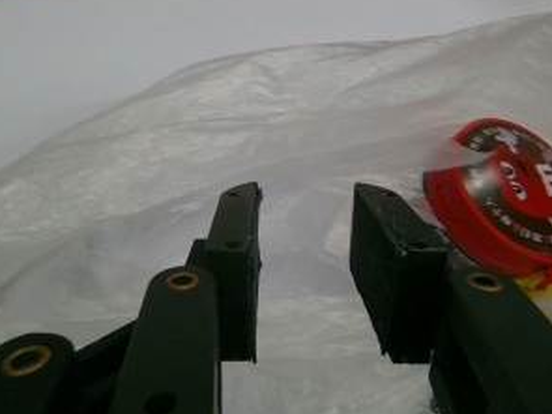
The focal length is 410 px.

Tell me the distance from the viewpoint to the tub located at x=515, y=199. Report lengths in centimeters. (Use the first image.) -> 15.1
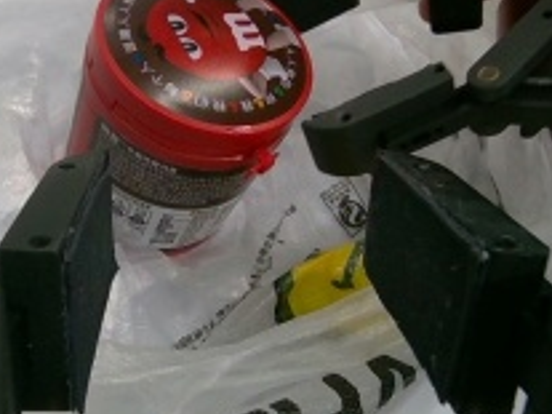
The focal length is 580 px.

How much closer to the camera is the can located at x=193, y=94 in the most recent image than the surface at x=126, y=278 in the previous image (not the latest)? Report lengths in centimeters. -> 2.6
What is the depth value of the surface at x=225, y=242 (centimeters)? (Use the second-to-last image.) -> 8.0
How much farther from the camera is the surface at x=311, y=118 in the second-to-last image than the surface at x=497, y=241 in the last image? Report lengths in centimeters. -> 13.8
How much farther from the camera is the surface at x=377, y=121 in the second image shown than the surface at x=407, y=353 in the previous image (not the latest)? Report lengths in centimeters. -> 8.4
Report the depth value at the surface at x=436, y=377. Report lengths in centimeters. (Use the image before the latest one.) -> 7.7
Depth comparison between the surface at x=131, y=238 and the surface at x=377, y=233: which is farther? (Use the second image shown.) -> surface at x=131, y=238
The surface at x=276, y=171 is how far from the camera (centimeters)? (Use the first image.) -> 20.2
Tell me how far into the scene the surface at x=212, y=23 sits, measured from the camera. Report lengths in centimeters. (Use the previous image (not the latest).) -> 26.1
